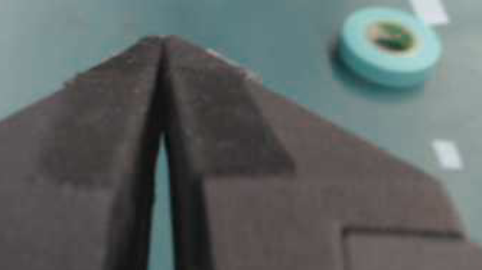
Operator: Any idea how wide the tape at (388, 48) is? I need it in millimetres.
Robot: Around 51 mm.
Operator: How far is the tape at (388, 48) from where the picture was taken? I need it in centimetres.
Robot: Around 49.4 cm.
